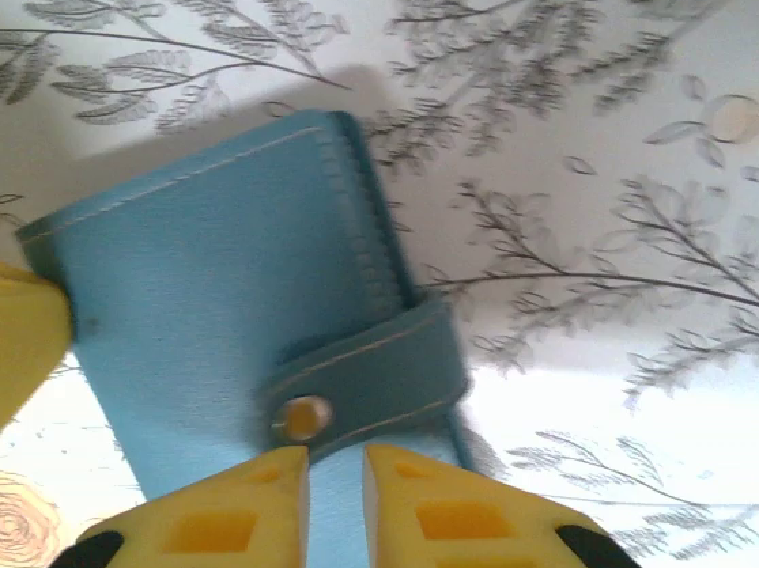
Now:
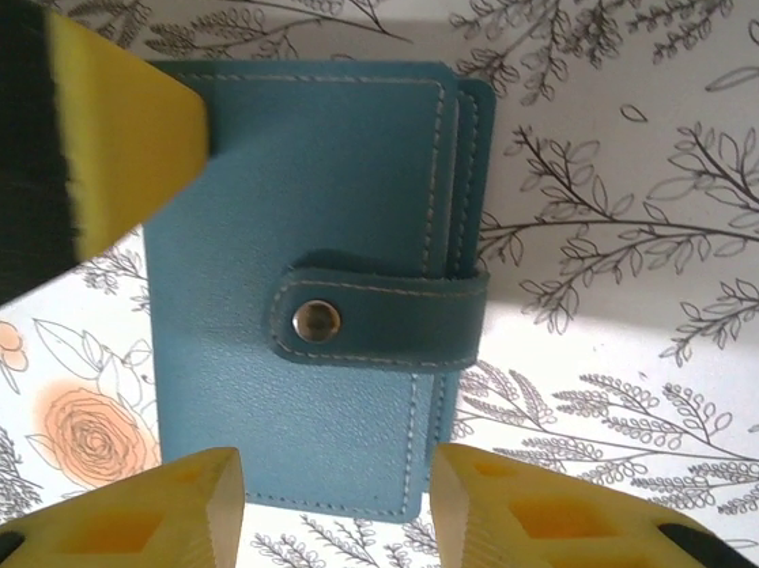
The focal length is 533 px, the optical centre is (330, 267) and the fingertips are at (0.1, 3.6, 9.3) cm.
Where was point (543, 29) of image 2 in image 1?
[486, 78]
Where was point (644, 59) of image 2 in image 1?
[587, 110]
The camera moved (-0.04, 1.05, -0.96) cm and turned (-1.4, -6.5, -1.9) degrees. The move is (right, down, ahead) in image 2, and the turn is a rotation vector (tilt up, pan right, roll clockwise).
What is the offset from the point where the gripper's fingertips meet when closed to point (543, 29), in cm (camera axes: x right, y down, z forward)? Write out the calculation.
Match in image 1: (486, 78)
Lens distortion: small
Corrected for the turn = (486, 78) rotated by (1.4, 6.5, 1.9) degrees = (563, 61)
Parallax in y = 61 − 29 = 32 px
Pixels from centre = 61 − 267 = -206 px
Depth = (focal length × move down − pixels from centre × move ahead) / parallax = (533 × 1.05 − (-206) × (-0.96)) / 32 = (559.65 − 197.76) / 32 = 361.89 / 32 = 11.3 cm
Right of the camera = (x − centre x) × depth / focal length = (543 − 330) × 11.3 / 533 = 4.5 cm
Down from the camera = (y − centre y) × depth / focal length = (29 − 267) × 11.3 / 533 = -5.0 cm
Offset = (right, down, depth) − fingertips = (4.5, -5.0, 11.3) − (0.1, 3.6, 9.3) = (4.4, -8.6, 2.0) cm
Between the fingers? no
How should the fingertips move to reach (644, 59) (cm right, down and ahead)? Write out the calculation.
Match in image 1: (587, 110)
Lens distortion: small
Corrected for the turn = (587, 110) rotated by (1.4, 6.5, 1.9) degrees = (674, 95)
Parallax in y = 95 − 59 = 36 px
Pixels from centre = 95 − 267 = -172 px
Depth = (focal length × move down − pixels from centre × move ahead) / parallax = (533 × 1.05 − (-172) × (-0.96)) / 36 = (559.65 − 165.12) / 36 = 394.53 / 36 = 11.0 cm
Right of the camera ≈ 6.6 cm
Down from the camera ≈ -4.4 cm
Offset = (right, down, depth) − fingertips = (6.6, -4.4, 11.0) − (0.1, 3.6, 9.3) = (6.5, -8.0, 1.7) cm
Between the fingers? no
